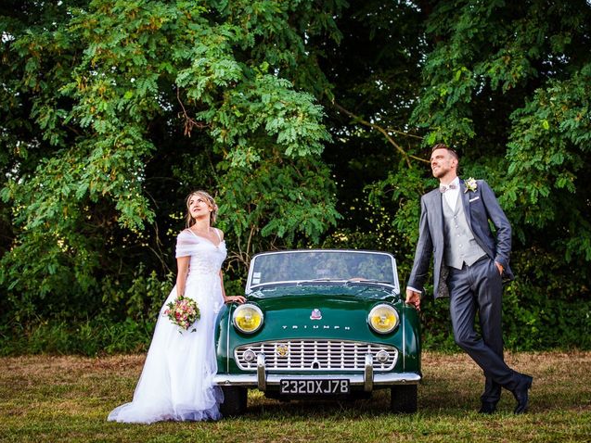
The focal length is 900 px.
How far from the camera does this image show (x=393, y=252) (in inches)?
567

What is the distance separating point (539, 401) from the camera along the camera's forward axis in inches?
306

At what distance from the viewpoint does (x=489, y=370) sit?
22.2ft

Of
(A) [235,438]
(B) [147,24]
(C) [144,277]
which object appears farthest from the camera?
(C) [144,277]

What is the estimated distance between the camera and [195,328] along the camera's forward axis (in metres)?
7.33

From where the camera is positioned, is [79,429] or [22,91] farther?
[22,91]

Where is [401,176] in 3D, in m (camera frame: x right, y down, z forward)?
(1.54, -0.65, 13.02)

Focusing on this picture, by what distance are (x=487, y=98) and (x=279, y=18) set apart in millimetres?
3875

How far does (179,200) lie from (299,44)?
12.7ft

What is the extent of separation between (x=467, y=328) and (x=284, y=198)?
5.31 metres

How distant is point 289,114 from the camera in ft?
35.9

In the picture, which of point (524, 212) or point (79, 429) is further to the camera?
point (524, 212)

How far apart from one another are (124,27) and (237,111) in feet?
5.46

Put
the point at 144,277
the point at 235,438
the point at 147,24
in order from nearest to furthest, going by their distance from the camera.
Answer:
1. the point at 235,438
2. the point at 147,24
3. the point at 144,277

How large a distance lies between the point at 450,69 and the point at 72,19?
490 centimetres

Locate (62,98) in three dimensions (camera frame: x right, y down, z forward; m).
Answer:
(-3.30, -1.74, 12.70)

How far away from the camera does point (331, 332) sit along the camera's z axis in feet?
22.1

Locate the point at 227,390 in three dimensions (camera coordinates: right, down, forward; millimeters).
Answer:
(-533, 1333, 7058)

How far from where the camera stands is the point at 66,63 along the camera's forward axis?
11.6 m

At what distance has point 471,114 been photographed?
12.4m

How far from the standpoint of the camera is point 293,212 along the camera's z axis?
11.4m

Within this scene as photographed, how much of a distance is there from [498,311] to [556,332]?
7.04 m
